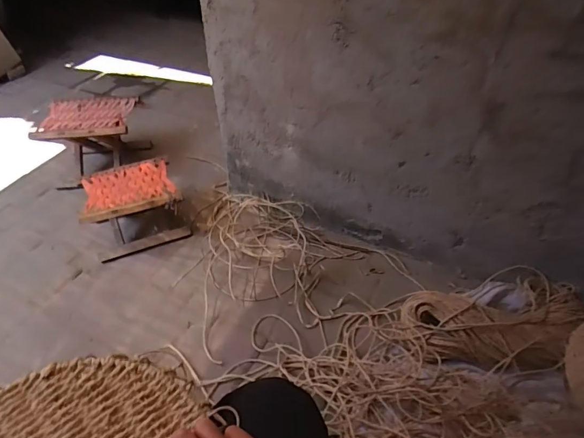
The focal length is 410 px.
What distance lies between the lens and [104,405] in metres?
0.411

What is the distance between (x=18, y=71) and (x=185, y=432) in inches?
106.52

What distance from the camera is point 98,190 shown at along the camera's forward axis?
1249mm

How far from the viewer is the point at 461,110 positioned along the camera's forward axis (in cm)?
93.3

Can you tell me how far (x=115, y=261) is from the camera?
1275 mm

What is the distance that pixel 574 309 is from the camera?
108.7cm

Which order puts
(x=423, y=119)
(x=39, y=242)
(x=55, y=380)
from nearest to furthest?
(x=55, y=380) < (x=423, y=119) < (x=39, y=242)

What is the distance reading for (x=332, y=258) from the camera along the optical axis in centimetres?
128.6

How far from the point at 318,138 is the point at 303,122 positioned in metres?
0.060

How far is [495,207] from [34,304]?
4.227 feet

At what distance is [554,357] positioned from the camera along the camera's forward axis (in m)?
1.011

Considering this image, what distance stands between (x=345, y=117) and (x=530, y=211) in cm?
52.2

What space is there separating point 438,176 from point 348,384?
1.854 ft

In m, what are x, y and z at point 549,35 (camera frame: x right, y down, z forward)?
(0.472, -0.337, 0.751)

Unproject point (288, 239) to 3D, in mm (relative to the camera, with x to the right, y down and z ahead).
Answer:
(-12, 67, 1359)

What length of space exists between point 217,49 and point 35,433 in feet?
3.208

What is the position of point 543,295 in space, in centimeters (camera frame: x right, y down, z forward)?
(68.4, 20.6, 111.5)

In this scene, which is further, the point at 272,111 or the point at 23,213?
the point at 23,213

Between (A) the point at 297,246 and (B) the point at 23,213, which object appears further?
(B) the point at 23,213

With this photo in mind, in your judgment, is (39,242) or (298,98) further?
(39,242)

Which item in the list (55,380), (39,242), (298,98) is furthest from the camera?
(39,242)

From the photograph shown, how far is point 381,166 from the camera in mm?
1137

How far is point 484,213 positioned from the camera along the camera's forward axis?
3.579ft
